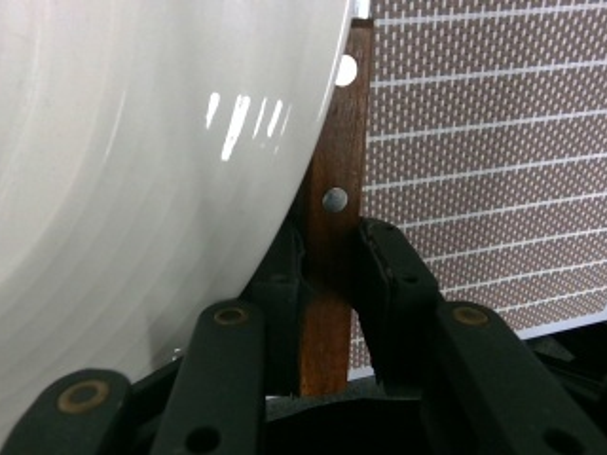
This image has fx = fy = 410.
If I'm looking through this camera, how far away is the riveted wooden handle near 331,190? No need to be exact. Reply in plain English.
It's about 8 cm away.
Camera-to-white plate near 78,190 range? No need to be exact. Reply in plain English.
The depth is 6 cm.
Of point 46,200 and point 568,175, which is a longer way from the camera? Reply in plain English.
Farther: point 568,175
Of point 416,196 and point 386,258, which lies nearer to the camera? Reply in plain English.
Going with point 386,258.
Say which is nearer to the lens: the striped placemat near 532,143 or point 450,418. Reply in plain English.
Point 450,418 sits closer.
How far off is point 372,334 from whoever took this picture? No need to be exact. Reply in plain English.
The depth is 8 cm.
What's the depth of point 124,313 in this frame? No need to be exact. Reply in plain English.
Around 7 cm.
